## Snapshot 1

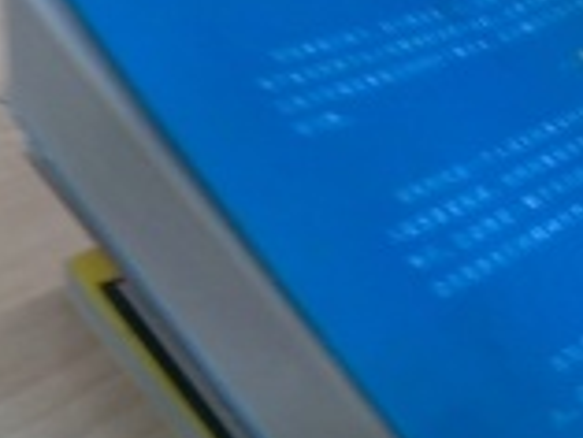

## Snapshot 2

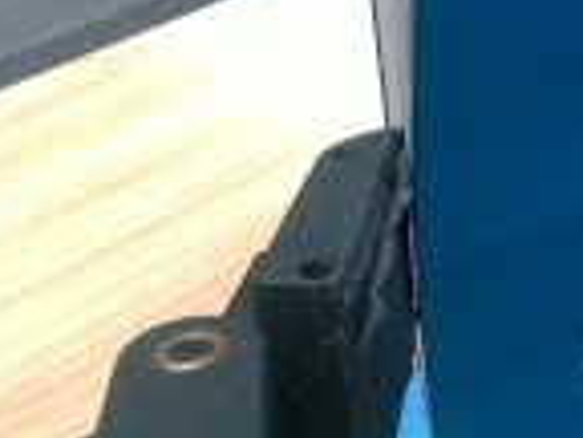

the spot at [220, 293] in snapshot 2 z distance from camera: 0.368 m.
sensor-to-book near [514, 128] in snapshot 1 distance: 0.164 m.
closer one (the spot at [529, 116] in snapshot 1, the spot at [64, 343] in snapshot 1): The spot at [529, 116] in snapshot 1.
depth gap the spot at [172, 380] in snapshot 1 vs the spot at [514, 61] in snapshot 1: 0.029 m.
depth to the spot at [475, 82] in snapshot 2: 0.081 m.
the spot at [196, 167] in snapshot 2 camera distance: 0.421 m.
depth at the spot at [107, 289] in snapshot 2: 0.381 m.
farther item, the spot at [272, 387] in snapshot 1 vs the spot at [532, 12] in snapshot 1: The spot at [532, 12] in snapshot 1.
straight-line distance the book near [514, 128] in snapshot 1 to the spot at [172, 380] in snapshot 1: 0.104 m.
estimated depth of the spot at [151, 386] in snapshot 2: 0.069 m.
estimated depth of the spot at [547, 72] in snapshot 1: 0.178 m.
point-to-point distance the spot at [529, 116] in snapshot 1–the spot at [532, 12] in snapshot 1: 0.036 m.
